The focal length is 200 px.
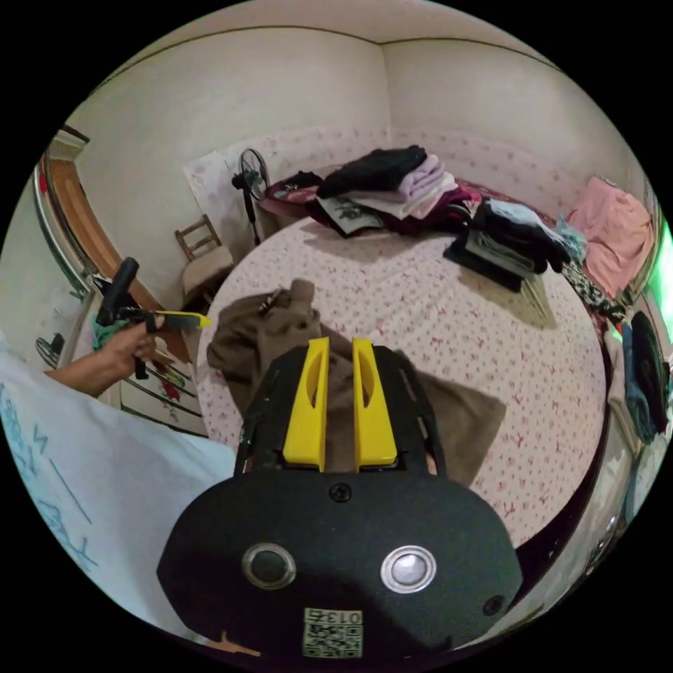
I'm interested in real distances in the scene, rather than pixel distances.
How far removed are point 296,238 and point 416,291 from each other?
52.4 centimetres

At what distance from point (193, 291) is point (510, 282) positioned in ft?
6.19

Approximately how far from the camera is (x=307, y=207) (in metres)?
0.69

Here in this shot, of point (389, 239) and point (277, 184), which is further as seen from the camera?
point (277, 184)

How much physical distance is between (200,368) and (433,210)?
84.1 centimetres

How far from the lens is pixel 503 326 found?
1.215 ft

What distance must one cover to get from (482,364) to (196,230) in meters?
2.15

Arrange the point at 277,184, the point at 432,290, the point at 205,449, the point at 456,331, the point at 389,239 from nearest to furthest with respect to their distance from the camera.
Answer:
the point at 205,449
the point at 456,331
the point at 432,290
the point at 389,239
the point at 277,184

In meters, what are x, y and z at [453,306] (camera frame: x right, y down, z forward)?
(0.279, -0.084, 0.422)

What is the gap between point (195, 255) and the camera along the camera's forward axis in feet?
4.81

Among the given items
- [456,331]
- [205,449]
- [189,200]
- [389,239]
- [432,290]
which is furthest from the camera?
[189,200]

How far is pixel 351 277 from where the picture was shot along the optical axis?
1.694 ft

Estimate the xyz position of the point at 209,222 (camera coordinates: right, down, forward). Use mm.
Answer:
(-1154, -1056, 1343)

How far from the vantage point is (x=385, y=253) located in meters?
0.57

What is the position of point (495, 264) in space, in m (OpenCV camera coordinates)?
(0.450, -0.218, 0.430)

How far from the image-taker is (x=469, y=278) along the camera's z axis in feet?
1.54

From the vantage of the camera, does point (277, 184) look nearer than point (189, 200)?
No

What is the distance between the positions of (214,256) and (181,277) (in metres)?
0.51

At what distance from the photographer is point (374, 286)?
487 mm

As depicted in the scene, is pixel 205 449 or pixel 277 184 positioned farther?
pixel 277 184

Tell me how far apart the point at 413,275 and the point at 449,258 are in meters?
0.16

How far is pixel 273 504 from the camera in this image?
0.135ft

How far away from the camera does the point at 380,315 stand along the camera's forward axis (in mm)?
430
